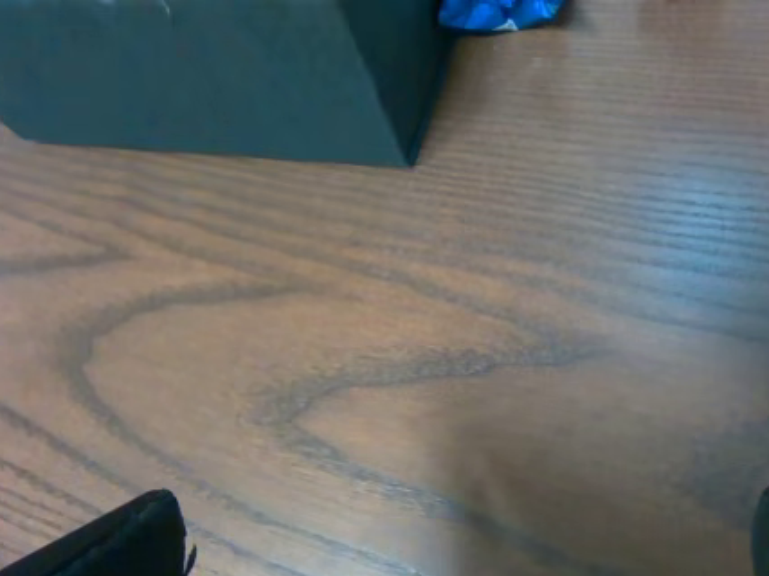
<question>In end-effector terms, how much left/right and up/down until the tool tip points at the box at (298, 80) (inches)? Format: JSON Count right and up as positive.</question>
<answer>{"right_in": -2.2, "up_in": 2.5}</answer>
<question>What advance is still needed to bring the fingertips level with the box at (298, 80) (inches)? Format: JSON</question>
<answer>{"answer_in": 5.5}</answer>
